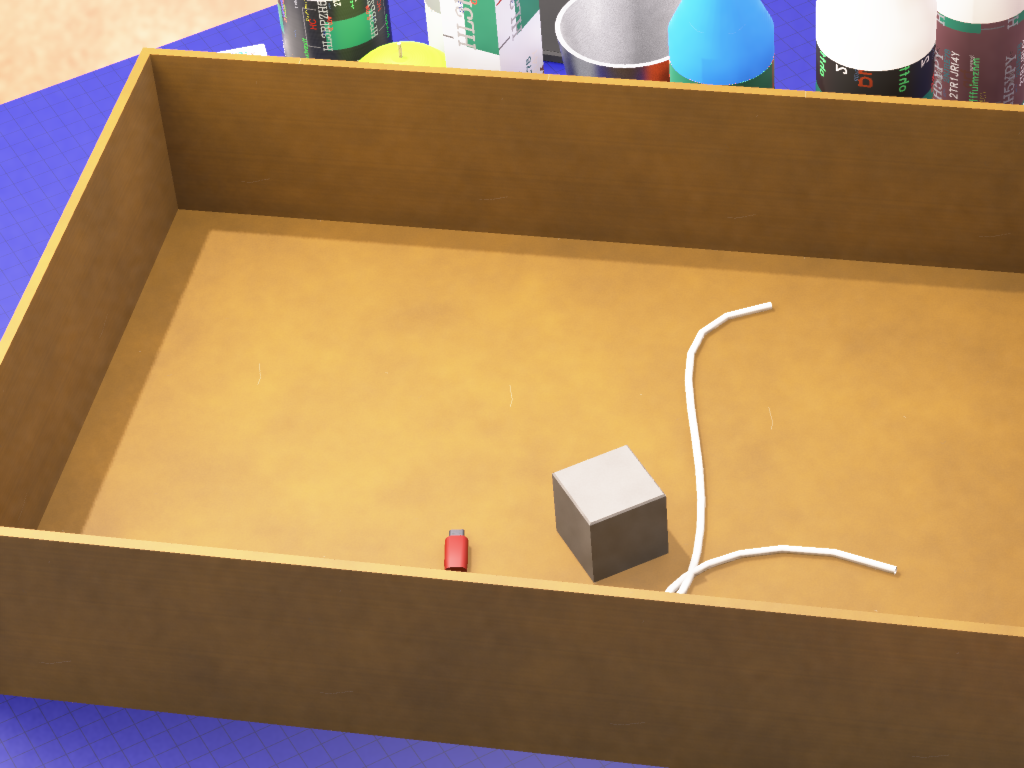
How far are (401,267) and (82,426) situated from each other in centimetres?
21.8

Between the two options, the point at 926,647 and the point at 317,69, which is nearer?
the point at 926,647

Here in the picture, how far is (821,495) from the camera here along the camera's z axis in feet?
5.204

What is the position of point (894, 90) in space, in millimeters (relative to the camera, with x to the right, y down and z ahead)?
(217, -166, 1668)

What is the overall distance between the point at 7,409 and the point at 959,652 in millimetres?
519

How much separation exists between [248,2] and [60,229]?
5.174 ft

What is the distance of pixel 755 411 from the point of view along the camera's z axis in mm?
1639

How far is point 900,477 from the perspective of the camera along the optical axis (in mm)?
1592

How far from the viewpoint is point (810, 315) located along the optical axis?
169.5 centimetres

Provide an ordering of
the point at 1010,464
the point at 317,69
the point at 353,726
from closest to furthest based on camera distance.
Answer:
the point at 353,726
the point at 1010,464
the point at 317,69

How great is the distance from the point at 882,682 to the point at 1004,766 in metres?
0.078

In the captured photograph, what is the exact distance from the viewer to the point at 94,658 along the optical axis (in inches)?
58.59

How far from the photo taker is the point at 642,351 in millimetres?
1682

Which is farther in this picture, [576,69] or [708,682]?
[576,69]

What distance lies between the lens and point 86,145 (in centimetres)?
186.6

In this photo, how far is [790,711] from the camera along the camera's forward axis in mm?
1411

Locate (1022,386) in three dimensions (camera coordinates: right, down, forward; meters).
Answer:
(0.284, 0.001, 1.639)
